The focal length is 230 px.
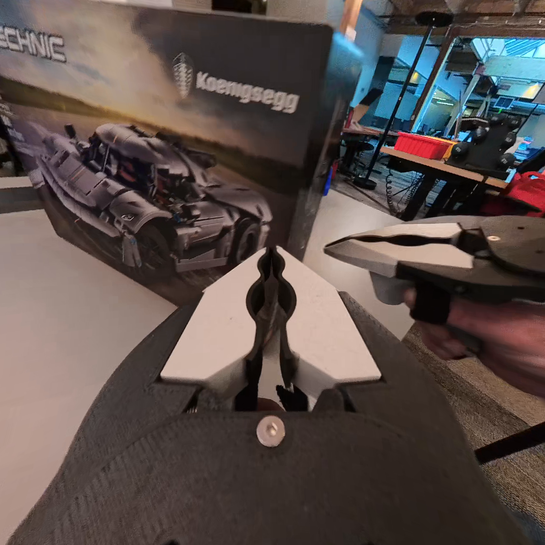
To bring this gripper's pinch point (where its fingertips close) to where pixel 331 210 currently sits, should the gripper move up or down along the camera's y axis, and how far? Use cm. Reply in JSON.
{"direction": "up", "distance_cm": 16.5}

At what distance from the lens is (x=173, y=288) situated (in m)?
0.275

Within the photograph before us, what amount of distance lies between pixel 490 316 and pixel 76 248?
490 millimetres

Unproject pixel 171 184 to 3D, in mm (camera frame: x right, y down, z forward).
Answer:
(-84, -73, 189)

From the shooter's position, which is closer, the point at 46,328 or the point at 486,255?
the point at 486,255

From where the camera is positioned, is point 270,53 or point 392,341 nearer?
point 392,341

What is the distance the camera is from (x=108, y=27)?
0.482 feet

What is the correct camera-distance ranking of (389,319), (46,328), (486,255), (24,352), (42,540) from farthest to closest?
(389,319)
(46,328)
(24,352)
(486,255)
(42,540)

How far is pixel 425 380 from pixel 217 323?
2.57 inches

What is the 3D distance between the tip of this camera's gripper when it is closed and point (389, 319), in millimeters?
274

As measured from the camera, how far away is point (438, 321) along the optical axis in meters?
0.168

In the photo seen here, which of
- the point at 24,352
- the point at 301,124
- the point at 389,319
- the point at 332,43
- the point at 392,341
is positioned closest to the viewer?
the point at 392,341

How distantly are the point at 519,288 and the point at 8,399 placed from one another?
1.227ft

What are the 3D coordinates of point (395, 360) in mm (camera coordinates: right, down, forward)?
(37, 26, 68)

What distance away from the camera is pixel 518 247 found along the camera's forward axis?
0.141 metres

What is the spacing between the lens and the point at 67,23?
16.0 centimetres

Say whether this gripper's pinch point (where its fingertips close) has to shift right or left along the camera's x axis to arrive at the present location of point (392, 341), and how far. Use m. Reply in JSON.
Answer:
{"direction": "right", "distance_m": 0.039}

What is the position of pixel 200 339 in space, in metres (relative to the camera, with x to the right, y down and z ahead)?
(-0.024, 0.022, 0.075)

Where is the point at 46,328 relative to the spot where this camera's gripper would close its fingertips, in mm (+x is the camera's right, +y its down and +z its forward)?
(-241, 75, 92)

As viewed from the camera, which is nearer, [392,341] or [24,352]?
[392,341]

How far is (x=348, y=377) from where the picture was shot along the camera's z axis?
6.4 centimetres

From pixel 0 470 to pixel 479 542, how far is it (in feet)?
0.890

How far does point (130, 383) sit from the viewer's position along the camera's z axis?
62mm

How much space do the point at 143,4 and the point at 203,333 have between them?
0.619 feet

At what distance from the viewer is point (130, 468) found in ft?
0.144

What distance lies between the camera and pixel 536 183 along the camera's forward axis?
1.425 metres

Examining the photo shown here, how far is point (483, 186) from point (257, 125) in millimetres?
1773
